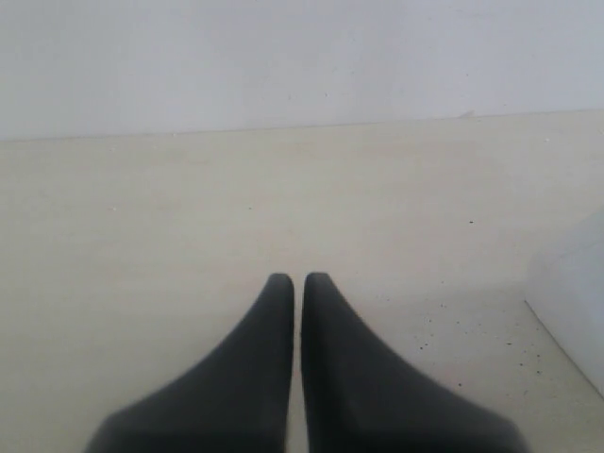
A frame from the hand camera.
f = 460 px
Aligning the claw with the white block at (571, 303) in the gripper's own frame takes 17.2cm right and 9.2cm down.
